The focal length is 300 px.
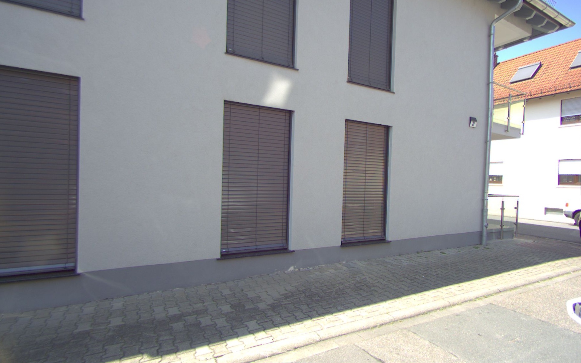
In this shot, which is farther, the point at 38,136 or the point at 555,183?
the point at 555,183

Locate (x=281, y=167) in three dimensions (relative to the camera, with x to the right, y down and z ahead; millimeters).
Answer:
(-178, -253, 4936)

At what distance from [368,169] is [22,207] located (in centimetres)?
518

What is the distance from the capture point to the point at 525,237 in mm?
8663

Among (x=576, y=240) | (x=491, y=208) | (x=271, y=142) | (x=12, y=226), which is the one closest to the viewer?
(x=12, y=226)

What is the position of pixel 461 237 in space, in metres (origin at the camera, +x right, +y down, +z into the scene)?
(4.14, 1.27, 7.32)

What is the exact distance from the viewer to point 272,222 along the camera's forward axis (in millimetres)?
4852

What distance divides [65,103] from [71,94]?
123mm

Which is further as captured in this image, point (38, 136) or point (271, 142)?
point (271, 142)

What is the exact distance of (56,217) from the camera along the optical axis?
3.46m

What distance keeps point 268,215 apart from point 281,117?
155cm

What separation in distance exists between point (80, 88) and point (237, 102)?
6.34ft

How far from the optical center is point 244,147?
4.57 metres

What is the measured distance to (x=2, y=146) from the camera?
3.24 meters

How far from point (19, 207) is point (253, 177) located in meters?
2.79

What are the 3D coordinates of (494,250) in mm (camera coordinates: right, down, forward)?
(4575, 1459, 6757)

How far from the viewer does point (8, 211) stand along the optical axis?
327cm

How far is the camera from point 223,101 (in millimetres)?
4457

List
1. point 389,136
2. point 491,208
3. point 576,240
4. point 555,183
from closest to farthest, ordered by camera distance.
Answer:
point 389,136, point 576,240, point 555,183, point 491,208

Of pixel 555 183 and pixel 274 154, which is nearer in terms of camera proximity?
pixel 274 154

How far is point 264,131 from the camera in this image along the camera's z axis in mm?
4716

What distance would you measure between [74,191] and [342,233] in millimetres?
4088

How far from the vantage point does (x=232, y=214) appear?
4.51 m
